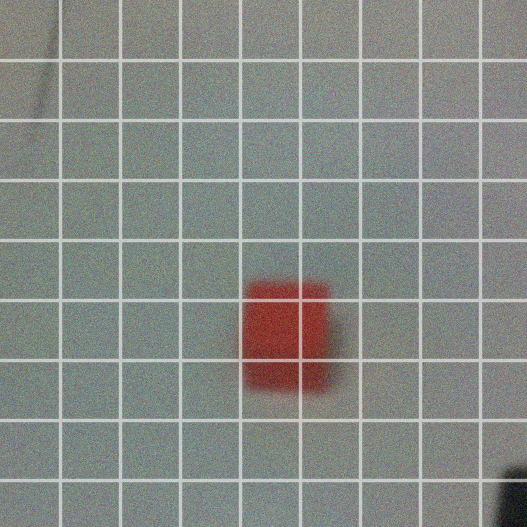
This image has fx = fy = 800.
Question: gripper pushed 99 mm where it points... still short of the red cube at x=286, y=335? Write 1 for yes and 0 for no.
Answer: 1

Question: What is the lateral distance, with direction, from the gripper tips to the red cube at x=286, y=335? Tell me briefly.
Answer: Should be 50 mm to the right.

